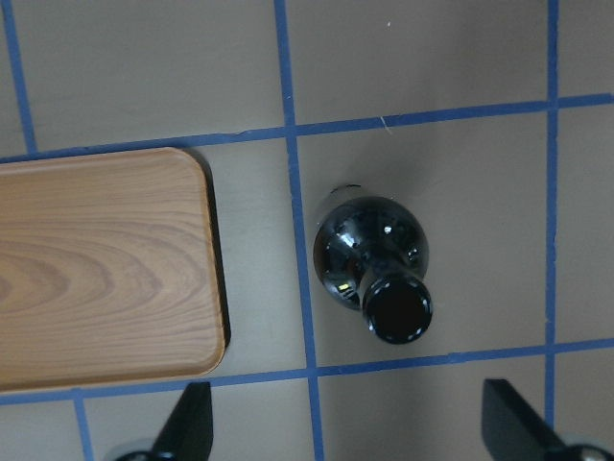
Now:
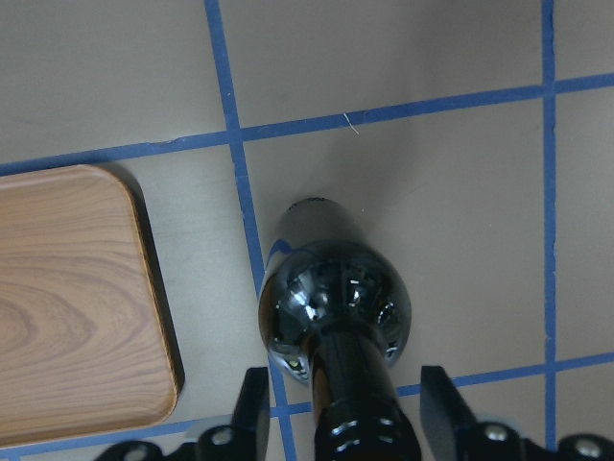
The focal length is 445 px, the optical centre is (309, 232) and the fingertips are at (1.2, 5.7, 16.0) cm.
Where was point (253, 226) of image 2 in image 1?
[300, 206]
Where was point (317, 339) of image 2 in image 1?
[358, 263]
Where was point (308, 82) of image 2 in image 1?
[353, 90]
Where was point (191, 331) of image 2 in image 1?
[240, 294]
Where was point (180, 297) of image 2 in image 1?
[234, 264]
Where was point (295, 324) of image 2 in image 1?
[340, 255]
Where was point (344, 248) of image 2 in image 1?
[381, 202]
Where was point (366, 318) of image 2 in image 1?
[397, 245]
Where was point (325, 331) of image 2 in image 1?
[363, 251]
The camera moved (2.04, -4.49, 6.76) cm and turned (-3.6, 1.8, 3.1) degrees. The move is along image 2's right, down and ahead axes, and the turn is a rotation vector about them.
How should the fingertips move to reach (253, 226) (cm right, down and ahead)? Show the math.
In image 1: (300, 206)
Lens distortion: small
Without the rotation = (300, 206) rotated by (3.6, -1.8, -3.1) degrees = (284, 179)
Shift in y = 179 - 226 = -47 px
Pixels from centre = 179 - 232 = -53 px
Depth = (focal length × move down - pixels from centre × move ahead) / shift = (445 × (-4.49) - (-53) × 6.76) / (-47) = (-1998.05 - (-358.28)) / (-47) = -1639.77 / (-47) = 34.9 cm
Right of the camera = (x - centre x) × depth / focal length = (253 - 309) × 34.9 / 445 = -4.4 cm
Down from the camera = (y - centre y) × depth / focal length = (226 - 232) × 34.9 / 445 = -0.5 cm
Offset = (right, down, depth) - fingertips = (-4.4, -0.5, 34.9) - (1.2, 5.7, 16.0) = (-5.6, -6.2, 18.9) cm
Between the fingers? no
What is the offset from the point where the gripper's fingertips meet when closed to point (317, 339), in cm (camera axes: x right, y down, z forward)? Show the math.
In image 1: (358, 263)
Lens distortion: small
Without the rotation = (358, 263) rotated by (3.6, -1.8, -3.1) degrees = (345, 233)
Shift in y = 233 - 339 = -106 px
Pixels from centre = 233 - 232 = 1 px
Depth = (focal length × move down - pixels from centre × move ahead) / shift = (445 × (-4.49) - 1 × 6.76) / (-106) = (-1998.05 - 6.76) / (-106) = -2004.81 / (-106) = 18.9 cm
Right of the camera = (x - centre x) × depth / focal length = (317 - 309) × 18.9 / 445 = 0.3 cm
Down from the camera = (y - centre y) × depth / focal length = (339 - 232) × 18.9 / 445 = 4.5 cm
Offset = (right, down, depth) - fingertips = (0.3, 4.5, 18.9) - (1.2, 5.7, 16.0) = (-0.9, -1.2, 2.9) cm
Between the fingers? no
